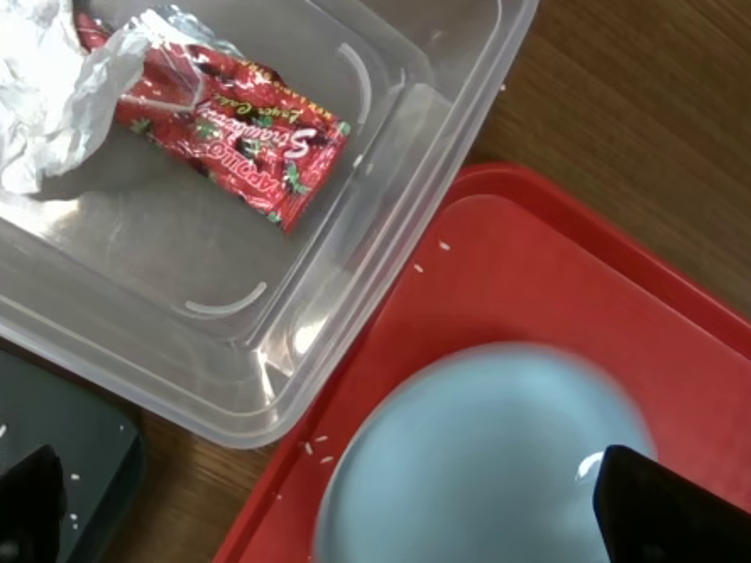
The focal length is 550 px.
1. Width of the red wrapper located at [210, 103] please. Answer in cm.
5.2 centimetres.
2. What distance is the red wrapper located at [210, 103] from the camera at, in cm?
23.3 centimetres.
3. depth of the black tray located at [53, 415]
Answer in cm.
25.1 centimetres.
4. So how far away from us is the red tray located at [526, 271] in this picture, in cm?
28.9 centimetres.
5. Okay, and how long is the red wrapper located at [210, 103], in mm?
89 millimetres.
